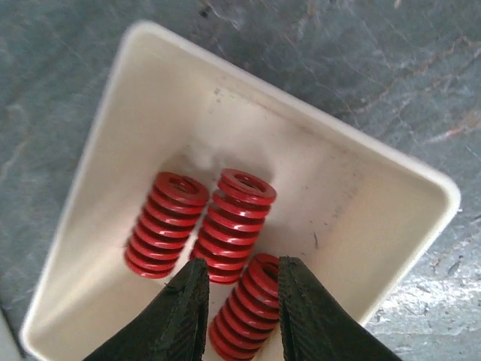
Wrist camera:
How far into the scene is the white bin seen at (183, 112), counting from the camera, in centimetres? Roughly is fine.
15 centimetres

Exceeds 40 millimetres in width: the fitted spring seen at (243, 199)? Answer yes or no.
No

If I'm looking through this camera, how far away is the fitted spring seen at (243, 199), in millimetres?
136 millimetres

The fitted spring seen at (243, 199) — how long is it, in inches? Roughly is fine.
2 inches

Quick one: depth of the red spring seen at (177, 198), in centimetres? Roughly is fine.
14 centimetres

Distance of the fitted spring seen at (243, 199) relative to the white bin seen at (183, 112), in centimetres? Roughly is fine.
5 centimetres

